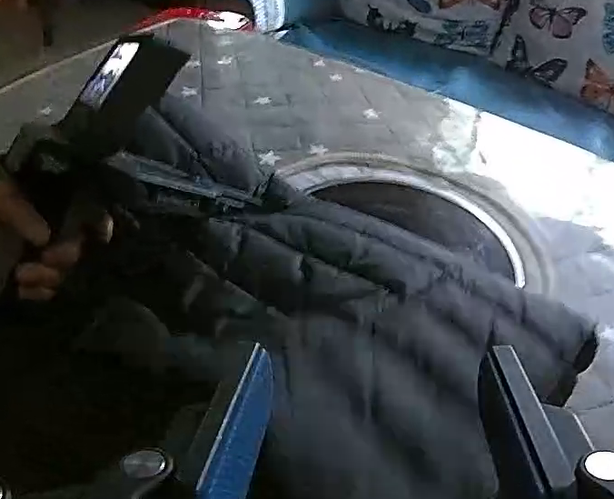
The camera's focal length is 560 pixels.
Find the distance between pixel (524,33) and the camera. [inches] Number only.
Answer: 70.6
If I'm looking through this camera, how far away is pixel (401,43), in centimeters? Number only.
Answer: 193.2
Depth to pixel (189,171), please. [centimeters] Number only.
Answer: 43.8
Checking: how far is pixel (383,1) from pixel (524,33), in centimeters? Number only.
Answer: 55.8
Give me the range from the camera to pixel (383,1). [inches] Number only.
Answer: 78.3
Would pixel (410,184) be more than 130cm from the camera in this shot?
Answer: no
